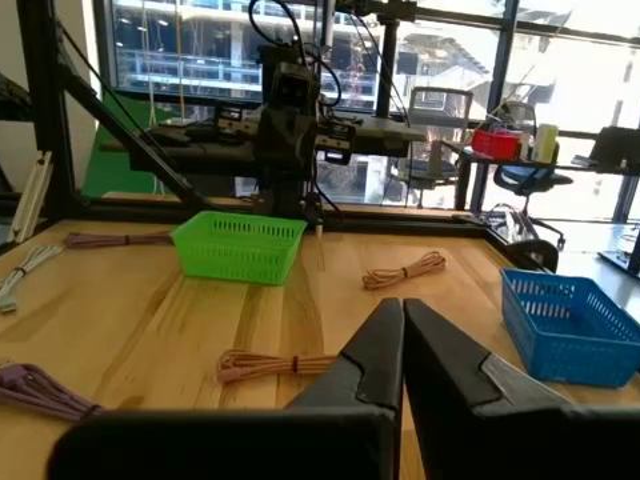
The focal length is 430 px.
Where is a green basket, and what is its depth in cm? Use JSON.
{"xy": [234, 247], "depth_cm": 52.9}
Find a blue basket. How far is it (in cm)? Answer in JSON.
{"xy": [584, 344], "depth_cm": 38.2}
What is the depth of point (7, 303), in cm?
43.6
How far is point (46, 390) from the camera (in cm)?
32.4
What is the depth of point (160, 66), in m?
3.03
